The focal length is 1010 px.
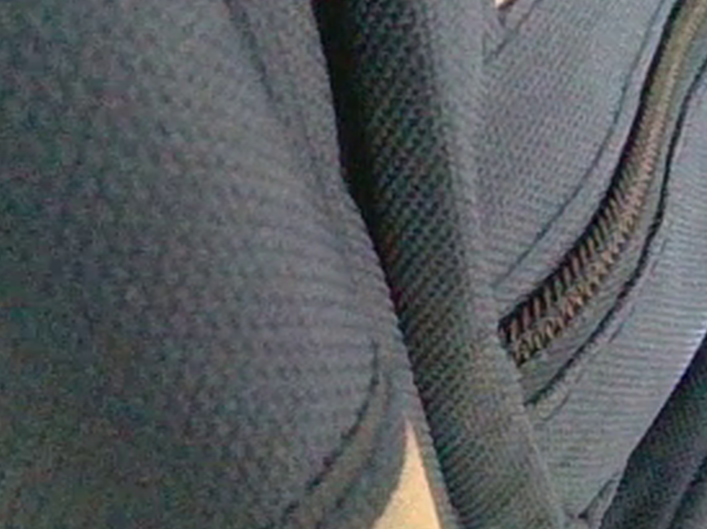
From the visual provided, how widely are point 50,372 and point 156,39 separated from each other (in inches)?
0.72

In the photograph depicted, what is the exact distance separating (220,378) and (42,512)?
1.3 cm

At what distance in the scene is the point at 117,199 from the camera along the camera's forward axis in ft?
0.17

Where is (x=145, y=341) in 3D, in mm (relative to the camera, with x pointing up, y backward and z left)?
(-4, -53, 11)

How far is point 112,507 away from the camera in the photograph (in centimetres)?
5.4

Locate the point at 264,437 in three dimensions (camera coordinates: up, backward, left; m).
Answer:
(-0.010, -0.056, 0.005)

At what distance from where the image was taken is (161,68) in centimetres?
5.3

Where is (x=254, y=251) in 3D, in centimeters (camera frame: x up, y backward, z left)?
(0.1, -5.6, 0.6)

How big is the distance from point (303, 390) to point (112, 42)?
0.02 metres

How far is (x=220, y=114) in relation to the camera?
0.183ft

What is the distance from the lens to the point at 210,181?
5.5 centimetres

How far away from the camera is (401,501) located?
61 millimetres

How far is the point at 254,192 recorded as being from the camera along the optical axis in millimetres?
57

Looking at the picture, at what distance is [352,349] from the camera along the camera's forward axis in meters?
0.06

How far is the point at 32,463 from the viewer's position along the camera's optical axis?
0.05 meters
